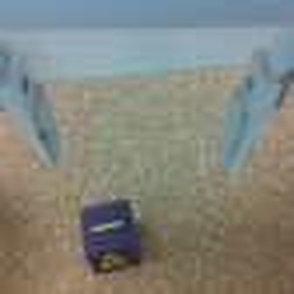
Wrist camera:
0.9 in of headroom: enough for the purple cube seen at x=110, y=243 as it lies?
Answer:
No
